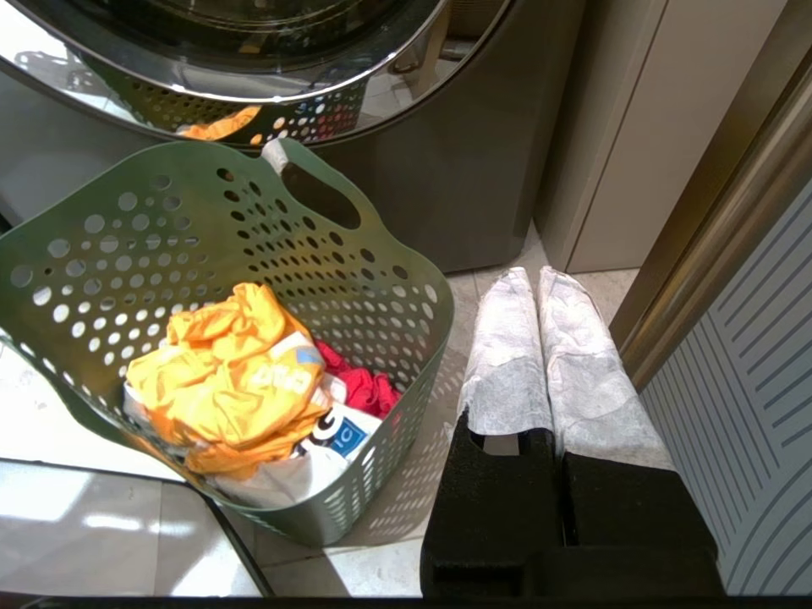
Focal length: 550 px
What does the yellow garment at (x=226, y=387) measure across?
20.0 cm.
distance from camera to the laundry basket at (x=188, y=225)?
64.3 cm.
